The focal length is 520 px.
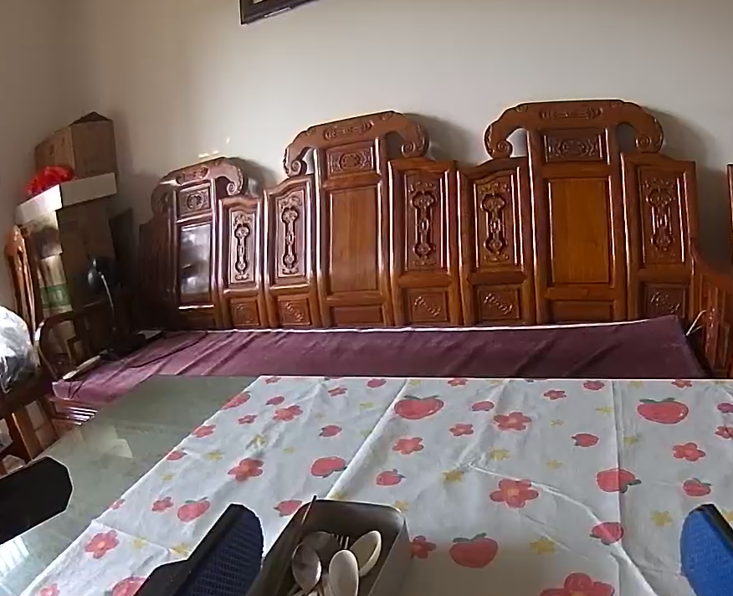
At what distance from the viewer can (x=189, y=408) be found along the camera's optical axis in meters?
0.971

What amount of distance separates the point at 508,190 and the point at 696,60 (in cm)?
71.3

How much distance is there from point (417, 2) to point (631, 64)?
2.290ft

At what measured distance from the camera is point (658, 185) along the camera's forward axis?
1256mm

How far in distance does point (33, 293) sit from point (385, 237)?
1.431 metres

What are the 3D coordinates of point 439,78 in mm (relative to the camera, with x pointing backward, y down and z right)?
(-1520, -699, 201)

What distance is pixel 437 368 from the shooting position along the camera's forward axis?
3.994ft

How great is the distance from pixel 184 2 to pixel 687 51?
1891 mm

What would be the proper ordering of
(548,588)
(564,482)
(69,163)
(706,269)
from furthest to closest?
(69,163) > (706,269) > (564,482) > (548,588)

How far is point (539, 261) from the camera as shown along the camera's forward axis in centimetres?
141.4

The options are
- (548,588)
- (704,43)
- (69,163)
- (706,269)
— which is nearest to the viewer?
(548,588)

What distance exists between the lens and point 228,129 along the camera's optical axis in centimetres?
188.7

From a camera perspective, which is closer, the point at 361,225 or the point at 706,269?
the point at 706,269

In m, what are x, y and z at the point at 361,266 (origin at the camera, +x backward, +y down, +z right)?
(-1.662, -0.101, -0.019)

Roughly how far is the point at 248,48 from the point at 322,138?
52.3 cm

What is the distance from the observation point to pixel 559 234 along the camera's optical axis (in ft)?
4.555

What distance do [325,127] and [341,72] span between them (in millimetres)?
201

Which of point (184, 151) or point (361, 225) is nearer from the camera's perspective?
point (361, 225)

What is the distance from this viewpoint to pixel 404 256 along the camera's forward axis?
5.232 ft

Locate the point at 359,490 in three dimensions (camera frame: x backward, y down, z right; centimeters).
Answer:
(-61.5, 23.9, -1.4)

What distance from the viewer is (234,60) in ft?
5.912

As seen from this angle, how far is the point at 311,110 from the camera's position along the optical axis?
1.726m

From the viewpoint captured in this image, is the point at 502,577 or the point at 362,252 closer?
the point at 502,577
